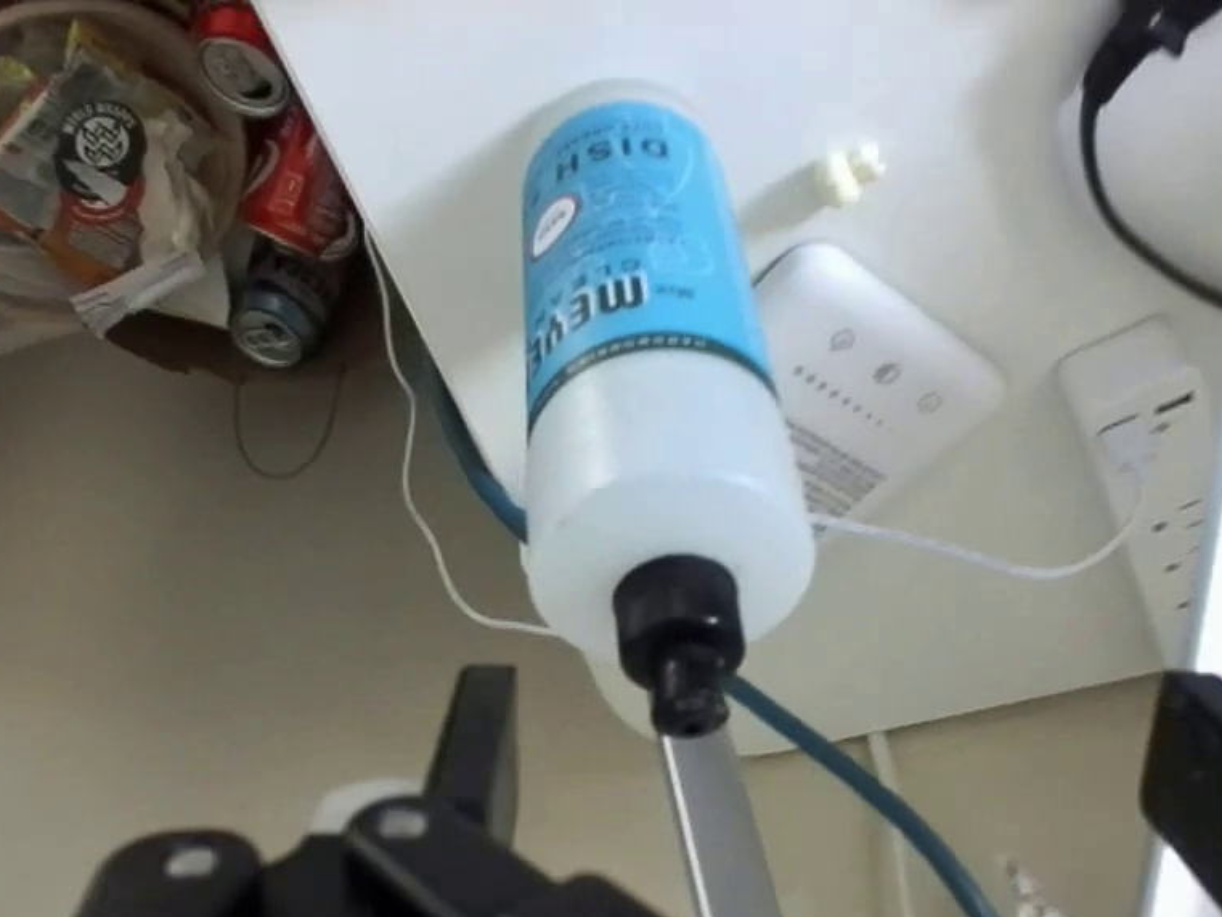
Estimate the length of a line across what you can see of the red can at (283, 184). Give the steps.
Real size ≈ 8.2 cm
Endpoints: (261, 142), (322, 258)
Size in pixels = √((322 - 261)² + (258 - 142)²) = 131 px
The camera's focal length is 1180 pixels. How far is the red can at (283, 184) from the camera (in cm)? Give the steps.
Distance from the camera = focal length × real size / size in pixels = 1180 × 8.2 / 131 = 73.9 cm
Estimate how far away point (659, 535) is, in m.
0.234
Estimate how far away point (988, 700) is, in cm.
60.9
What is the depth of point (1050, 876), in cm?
55.8
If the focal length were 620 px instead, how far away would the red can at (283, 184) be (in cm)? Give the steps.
Distance from the camera = focal length × real size / size in pixels = 620 × 8.2 / 131 = 38.8 cm
